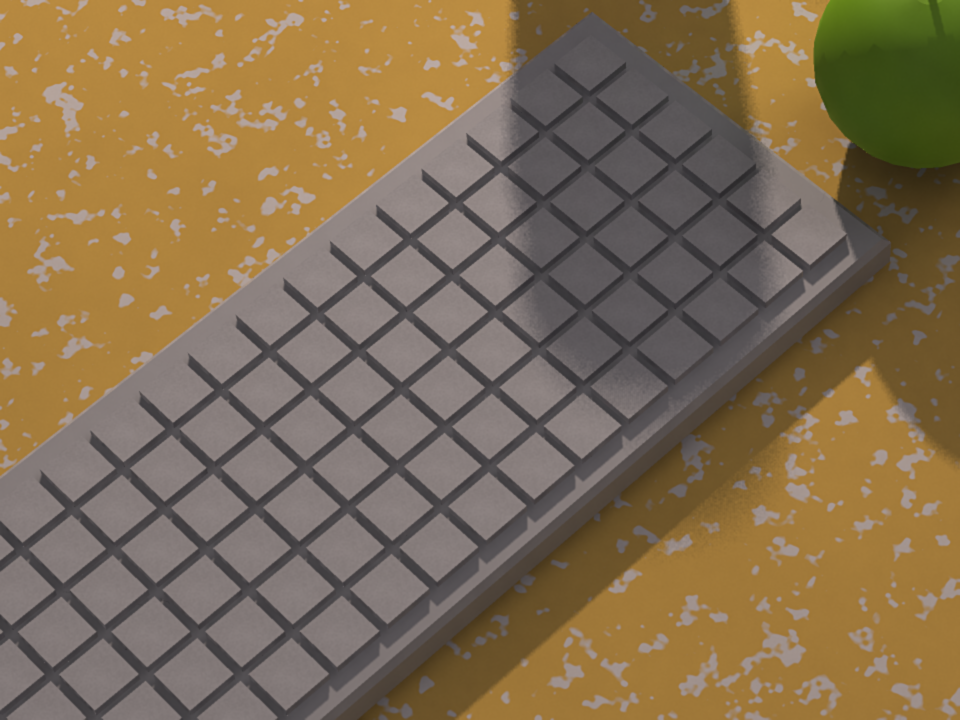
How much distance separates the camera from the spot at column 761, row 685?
0.852 meters.
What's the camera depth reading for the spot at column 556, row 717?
I'd say 0.851 meters.
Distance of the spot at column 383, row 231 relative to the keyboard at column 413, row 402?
It comes to 0.061 meters.
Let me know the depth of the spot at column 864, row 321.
Depth: 0.915 meters.
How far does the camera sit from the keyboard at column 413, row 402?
It's roughly 0.895 meters from the lens.
